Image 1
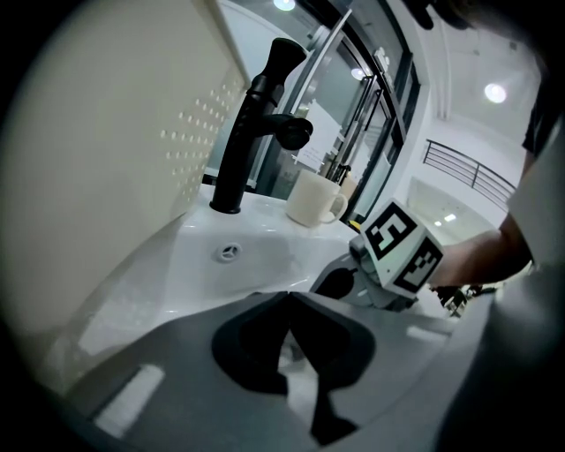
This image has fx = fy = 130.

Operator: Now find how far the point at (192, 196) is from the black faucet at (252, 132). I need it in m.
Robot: 0.096 m
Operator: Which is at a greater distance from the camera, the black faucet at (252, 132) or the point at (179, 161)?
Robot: the black faucet at (252, 132)
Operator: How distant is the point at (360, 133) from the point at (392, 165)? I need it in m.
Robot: 1.698 m
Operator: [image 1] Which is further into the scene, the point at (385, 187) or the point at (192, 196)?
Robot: the point at (385, 187)
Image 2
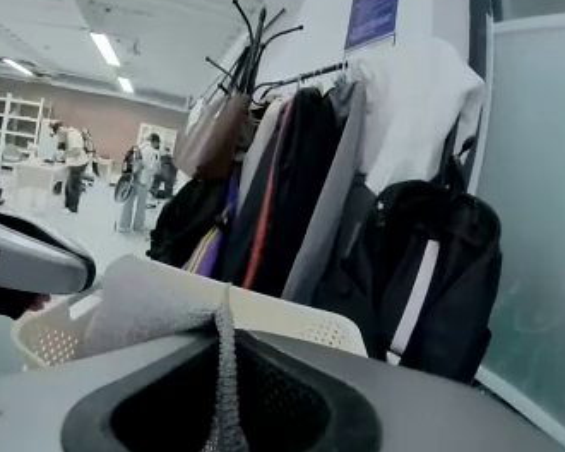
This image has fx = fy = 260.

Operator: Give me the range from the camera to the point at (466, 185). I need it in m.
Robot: 0.520 m
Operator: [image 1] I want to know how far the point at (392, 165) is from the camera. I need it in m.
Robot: 2.247 m
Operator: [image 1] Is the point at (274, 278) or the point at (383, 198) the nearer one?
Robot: the point at (274, 278)
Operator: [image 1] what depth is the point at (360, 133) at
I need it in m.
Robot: 1.273 m
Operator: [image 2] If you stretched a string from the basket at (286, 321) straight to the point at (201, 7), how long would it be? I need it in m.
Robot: 2.940 m
